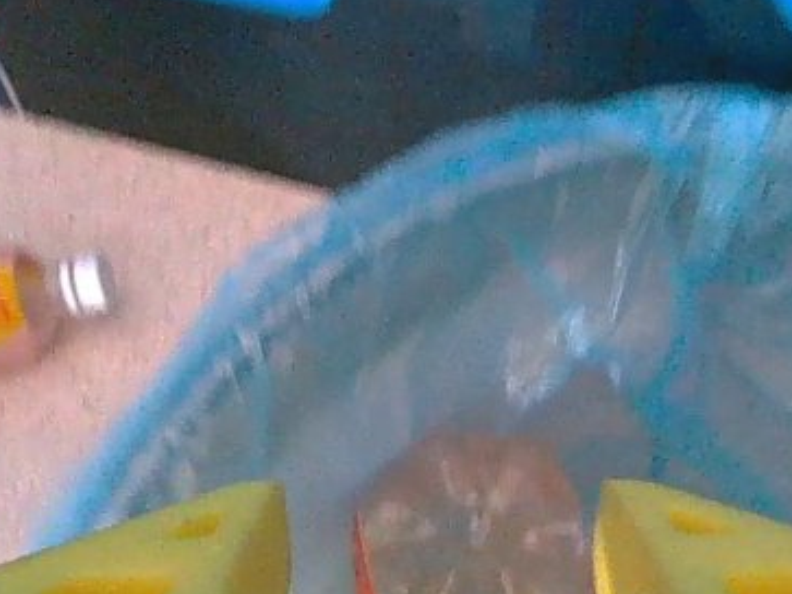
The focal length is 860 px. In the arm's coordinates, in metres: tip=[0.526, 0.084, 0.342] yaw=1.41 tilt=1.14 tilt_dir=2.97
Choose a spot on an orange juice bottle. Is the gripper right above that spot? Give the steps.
Orange juice bottle: at (472, 555)
Going straight down, the gripper lands: below the image
Error right in the image ≈ 0.010 m
Error up in the image ≈ 0.032 m
Image right, in the arm's axes = (cos(yaw), sin(yaw)) = (cos(1.41), sin(1.41)) = (0.160, 0.987)
Image up, in the arm's axes = (-sin(yaw), cos(yaw)) = (-0.987, 0.160)
Move = error right × image right + error up × image up = 0.010 × (0.160, 0.987) + 0.032 × (-0.987, 0.160) = (-0.030, 0.015) m
Goal = tip + move = (0.526, 0.084) + (-0.030, 0.015) = (0.496, 0.099) m
Distance to move = √((-0.030)² + 0.015²) = 0.034 m
Lined up (within 0.02 m)? 0.034 ≥ 0.02, so no
